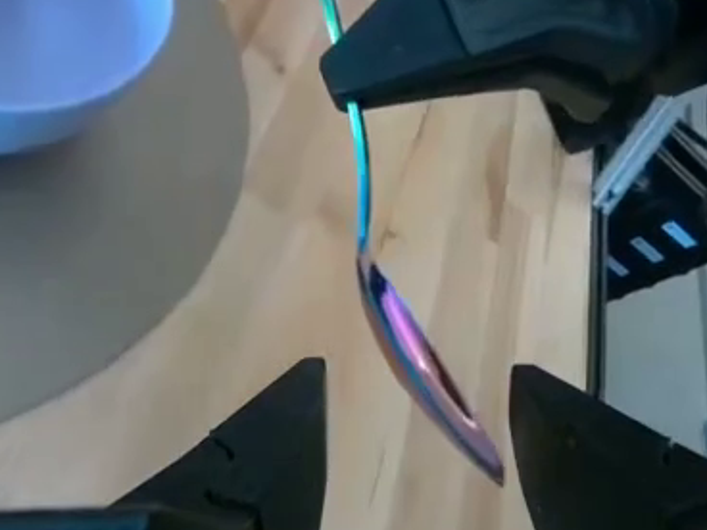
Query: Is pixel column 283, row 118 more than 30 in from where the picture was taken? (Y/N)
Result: N
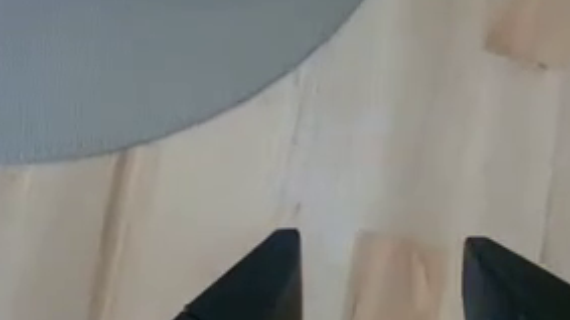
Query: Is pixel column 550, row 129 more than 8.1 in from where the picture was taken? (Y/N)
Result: Y
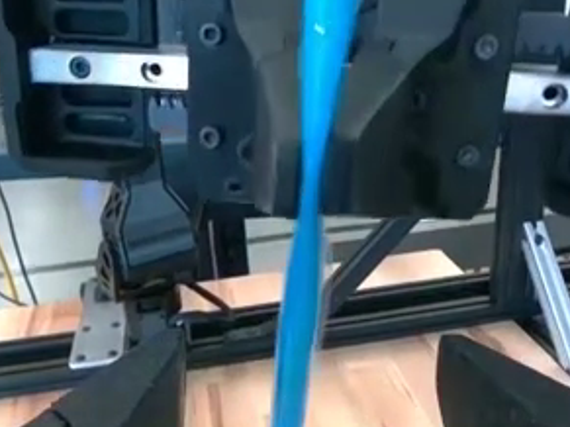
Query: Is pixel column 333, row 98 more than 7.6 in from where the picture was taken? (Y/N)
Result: N
